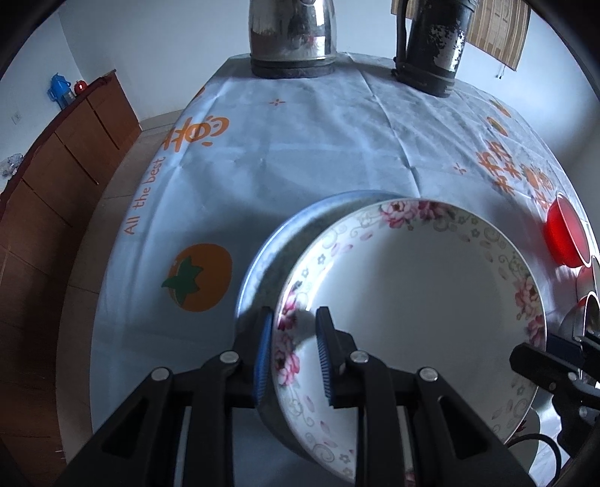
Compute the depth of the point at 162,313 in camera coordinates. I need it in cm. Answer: It's 14.7 cm away.
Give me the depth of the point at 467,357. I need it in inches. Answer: Somewhere near 4.5 in.
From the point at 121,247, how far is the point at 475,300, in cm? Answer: Roughly 29.6 cm.
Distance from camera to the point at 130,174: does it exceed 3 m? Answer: No.
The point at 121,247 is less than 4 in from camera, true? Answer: No.
